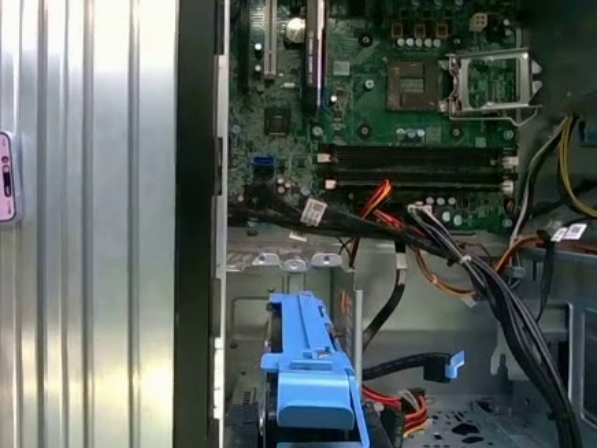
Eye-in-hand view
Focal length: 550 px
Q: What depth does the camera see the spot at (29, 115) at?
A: around 0.448 m
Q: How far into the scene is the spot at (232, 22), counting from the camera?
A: around 0.438 m
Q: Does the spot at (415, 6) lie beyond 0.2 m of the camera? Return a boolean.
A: true
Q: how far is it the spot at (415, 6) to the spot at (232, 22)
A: around 0.151 m
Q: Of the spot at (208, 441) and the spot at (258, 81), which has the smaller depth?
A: the spot at (208, 441)
